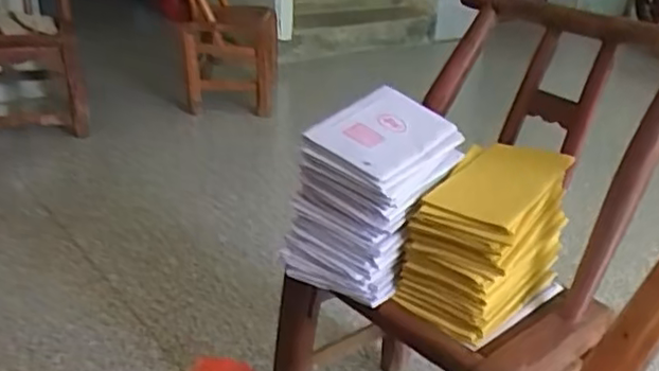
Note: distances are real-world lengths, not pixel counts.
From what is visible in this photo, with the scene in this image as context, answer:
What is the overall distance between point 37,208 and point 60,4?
0.775 m

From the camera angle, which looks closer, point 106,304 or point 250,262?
point 106,304

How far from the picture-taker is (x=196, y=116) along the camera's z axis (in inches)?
93.78

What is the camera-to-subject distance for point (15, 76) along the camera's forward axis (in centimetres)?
220.8

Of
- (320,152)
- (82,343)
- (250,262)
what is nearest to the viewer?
(320,152)

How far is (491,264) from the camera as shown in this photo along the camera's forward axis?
78.1cm

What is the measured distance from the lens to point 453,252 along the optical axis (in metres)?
0.818

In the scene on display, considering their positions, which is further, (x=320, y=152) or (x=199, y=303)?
(x=199, y=303)

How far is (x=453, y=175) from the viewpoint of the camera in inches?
35.36

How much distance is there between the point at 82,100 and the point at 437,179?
147.2 cm

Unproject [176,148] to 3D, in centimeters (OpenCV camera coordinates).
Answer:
(-46.4, -11.1, 207.0)

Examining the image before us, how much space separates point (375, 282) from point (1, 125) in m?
1.664

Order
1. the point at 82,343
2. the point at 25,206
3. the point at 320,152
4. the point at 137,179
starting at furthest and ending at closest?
1. the point at 137,179
2. the point at 25,206
3. the point at 82,343
4. the point at 320,152

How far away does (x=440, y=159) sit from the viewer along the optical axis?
87.7cm

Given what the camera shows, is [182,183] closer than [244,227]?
No

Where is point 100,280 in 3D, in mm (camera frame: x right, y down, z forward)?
(-478, 198, 1427)

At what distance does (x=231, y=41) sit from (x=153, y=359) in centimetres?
136.1

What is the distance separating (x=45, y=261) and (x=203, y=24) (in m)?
1.044

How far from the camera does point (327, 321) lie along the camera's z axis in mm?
1323

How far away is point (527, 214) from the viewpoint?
0.817 meters

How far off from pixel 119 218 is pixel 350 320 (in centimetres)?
68.8

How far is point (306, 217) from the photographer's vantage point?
88.7 centimetres

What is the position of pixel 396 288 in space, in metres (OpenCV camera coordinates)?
(0.089, 0.136, 0.874)
